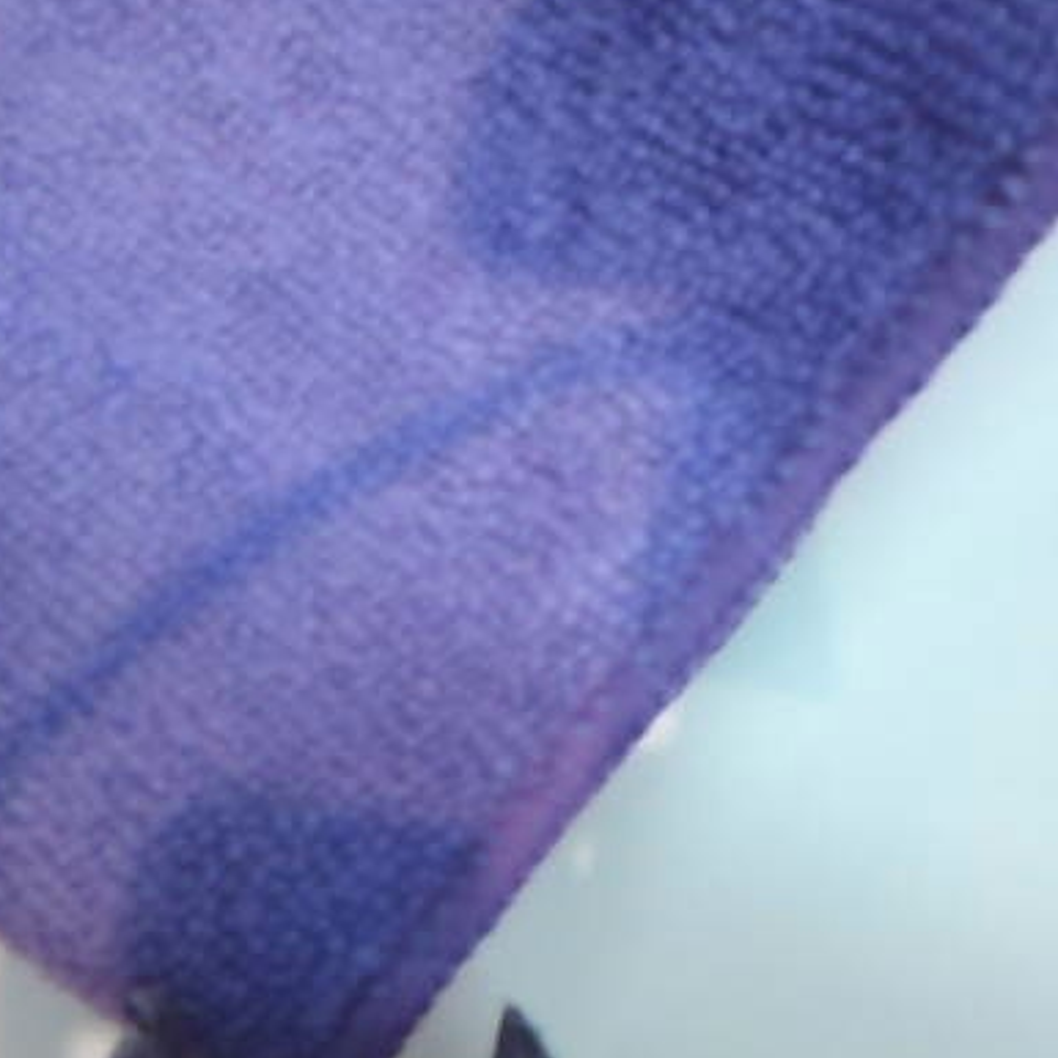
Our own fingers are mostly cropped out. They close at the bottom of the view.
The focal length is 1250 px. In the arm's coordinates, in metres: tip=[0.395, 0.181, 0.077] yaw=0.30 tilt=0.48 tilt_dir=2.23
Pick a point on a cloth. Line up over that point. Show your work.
Cloth: at (215, 364)
Going straight down, the gripper lands at: (398, 928)
Offset right in the picture ≈ -0.018 m
Offset up in the picture ≈ 0.050 m
Picture right, in the arm's axes = (cos(yaw), sin(yaw)) = (cos(0.30), sin(0.30)) = (0.955, 0.296)
Picture up, in the arm's axes = (-sin(yaw), cos(yaw)) = (-0.296, 0.955)
Move = offset right × picture right + offset up × picture up = -0.018 × (0.955, 0.296) + 0.050 × (-0.296, 0.955) = (-0.032, 0.042) m
New position = tip + move = (0.395, 0.181) + (-0.032, 0.042) = (0.363, 0.223) m
Length of the move = √((-0.032)² + 0.042²) = 0.053 m
Lined up before the move (within 0.02 m)? 0.053 ≥ 0.02, so no
